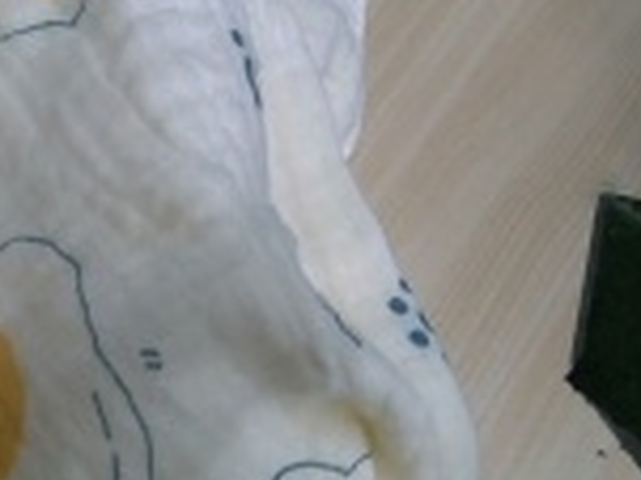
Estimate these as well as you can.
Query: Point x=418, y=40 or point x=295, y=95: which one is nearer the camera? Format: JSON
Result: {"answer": "point x=295, y=95"}
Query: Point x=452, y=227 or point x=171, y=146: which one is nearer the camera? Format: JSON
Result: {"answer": "point x=171, y=146"}
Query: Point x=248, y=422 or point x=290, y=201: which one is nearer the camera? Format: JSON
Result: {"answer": "point x=248, y=422"}
